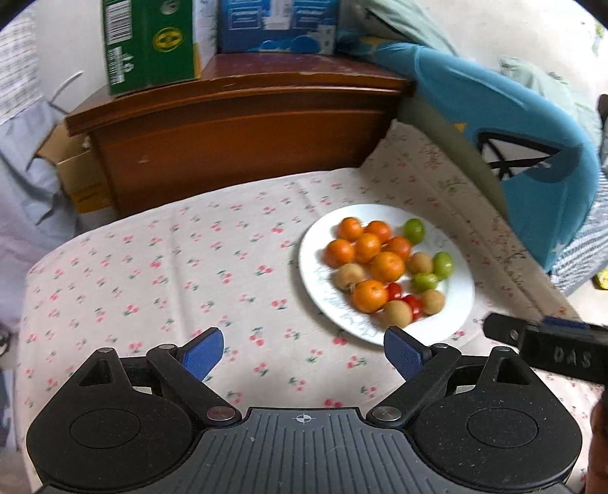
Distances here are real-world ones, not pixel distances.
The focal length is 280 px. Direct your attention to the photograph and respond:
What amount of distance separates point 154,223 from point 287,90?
0.806 feet

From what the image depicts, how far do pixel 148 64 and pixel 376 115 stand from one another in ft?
1.10

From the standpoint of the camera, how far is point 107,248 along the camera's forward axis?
305 mm

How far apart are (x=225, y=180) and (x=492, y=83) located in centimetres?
39.3

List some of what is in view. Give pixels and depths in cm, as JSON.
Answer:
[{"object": "white plate", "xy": [461, 300], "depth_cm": 28.2}, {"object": "blue cushion", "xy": [512, 144], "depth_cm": 23.1}, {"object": "blue carton", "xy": [277, 22], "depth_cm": 40.7}, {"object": "wooden cabinet", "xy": [236, 125], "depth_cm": 34.2}, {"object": "green carton", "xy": [151, 41], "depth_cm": 20.9}]

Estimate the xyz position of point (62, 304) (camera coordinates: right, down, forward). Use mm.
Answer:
(-291, 50, 245)

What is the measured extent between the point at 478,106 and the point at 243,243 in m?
0.34

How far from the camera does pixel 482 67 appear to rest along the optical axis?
247 mm

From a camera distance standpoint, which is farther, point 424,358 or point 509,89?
point 509,89

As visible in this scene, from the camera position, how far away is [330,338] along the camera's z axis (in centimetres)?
26.1

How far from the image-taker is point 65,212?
0.44 meters

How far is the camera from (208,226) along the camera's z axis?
0.34 metres

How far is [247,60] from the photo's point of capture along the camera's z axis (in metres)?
0.37

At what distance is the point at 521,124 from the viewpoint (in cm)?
21.2

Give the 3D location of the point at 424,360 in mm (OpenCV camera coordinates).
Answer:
(45, 36, 95)

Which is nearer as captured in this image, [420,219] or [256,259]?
[256,259]

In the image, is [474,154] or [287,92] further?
[287,92]

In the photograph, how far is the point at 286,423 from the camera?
5.7cm
